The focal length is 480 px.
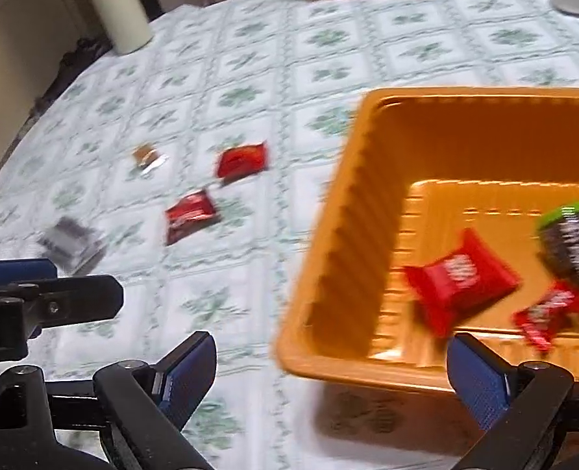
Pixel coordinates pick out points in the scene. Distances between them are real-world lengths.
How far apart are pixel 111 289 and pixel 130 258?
19.2 cm

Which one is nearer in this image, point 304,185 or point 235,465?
point 235,465

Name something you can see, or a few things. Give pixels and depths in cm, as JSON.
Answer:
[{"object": "orange tray", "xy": [333, 230], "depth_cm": 26.4}, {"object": "dark bar", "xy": [577, 240], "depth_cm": 24.4}, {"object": "red pack", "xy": [460, 279], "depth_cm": 25.8}]

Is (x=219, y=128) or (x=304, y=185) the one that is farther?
(x=219, y=128)

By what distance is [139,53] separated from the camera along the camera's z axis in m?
0.698

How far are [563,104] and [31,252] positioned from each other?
1.629 ft

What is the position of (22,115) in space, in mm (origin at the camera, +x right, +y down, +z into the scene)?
(-1527, -661, 2403)

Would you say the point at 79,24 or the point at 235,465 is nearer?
the point at 235,465

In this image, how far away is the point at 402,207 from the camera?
13.20 inches

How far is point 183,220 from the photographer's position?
0.390 metres

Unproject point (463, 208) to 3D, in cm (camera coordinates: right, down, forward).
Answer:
(12.0, -1.8, 32.3)

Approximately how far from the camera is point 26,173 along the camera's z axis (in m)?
0.580

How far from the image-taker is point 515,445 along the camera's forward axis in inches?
2.46

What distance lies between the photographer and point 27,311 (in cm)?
16.6

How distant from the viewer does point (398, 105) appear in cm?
32.4

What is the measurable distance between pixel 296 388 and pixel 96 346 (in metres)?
0.168

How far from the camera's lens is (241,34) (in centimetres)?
62.3

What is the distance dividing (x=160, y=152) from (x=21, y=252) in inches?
7.40
